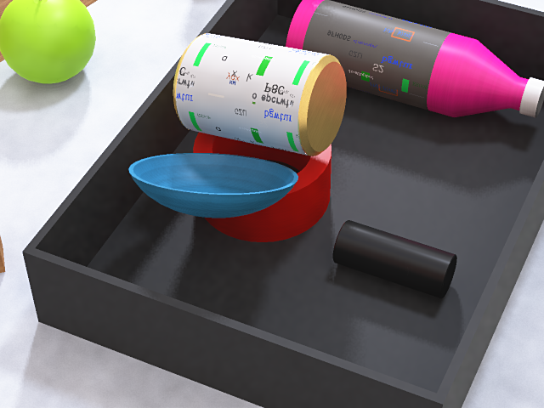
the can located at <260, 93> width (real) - 7.3 centimetres
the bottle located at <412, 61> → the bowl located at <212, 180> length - 20.2 centimetres
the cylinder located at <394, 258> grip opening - 3.2 centimetres
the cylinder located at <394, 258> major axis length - 8.7 centimetres
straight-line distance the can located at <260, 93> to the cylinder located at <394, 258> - 15.1 centimetres
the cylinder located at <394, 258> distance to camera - 89.8 centimetres
